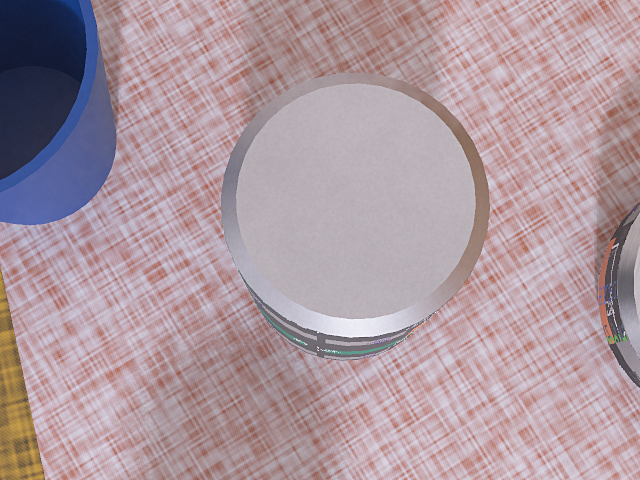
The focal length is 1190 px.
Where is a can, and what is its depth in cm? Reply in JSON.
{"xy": [353, 212], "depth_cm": 28.6}
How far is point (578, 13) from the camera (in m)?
0.421
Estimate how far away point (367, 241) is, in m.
0.285
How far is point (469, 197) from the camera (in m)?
0.287
